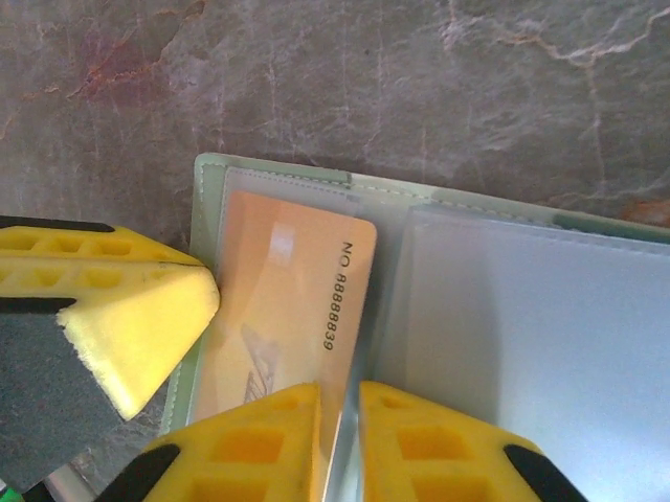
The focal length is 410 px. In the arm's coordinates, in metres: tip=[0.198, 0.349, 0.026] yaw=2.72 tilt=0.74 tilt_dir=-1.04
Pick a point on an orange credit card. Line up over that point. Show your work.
Orange credit card: at (283, 303)
Going straight down, the gripper lands at: (342, 400)
Error right in the image ≈ -0.019 m
Error up in the image ≈ 0.020 m
Image right, in the arm's axes = (cos(yaw), sin(yaw)) = (cos(2.72), sin(2.72)) = (-0.912, 0.409)
Image up, in the arm's axes = (-sin(yaw), cos(yaw)) = (-0.409, -0.912)
Move = error right × image right + error up × image up = -0.019 × (-0.912, 0.409) + 0.020 × (-0.409, -0.912) = (0.009, -0.026) m
Target = tip + move = (0.198, 0.349) + (0.009, -0.026) = (0.207, 0.323) m
Distance to move = √(0.009² + (-0.026)²) = 0.028 m
Lined up before moving (within 0.02 m)? 0.028 ≥ 0.02, so no
